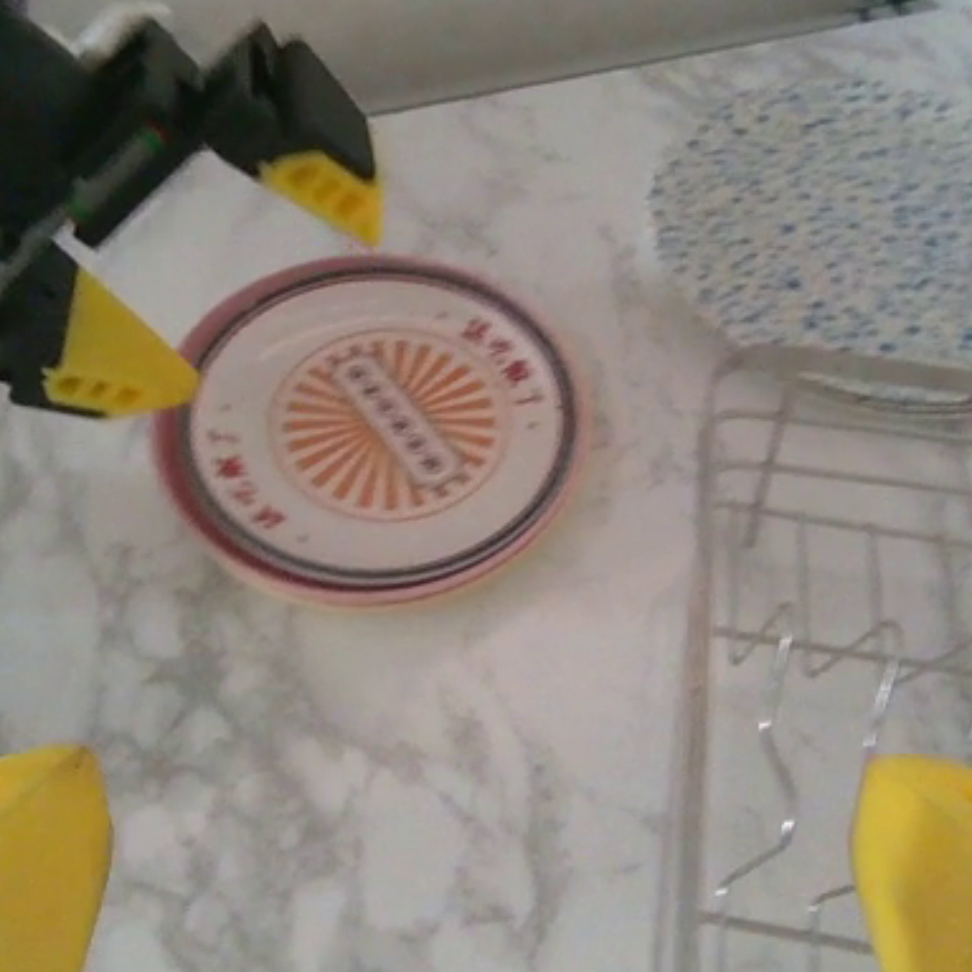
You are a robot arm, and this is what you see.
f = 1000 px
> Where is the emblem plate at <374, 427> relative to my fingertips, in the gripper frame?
It's 52 millimetres left, 132 millimetres down and 363 millimetres forward in the gripper's frame.
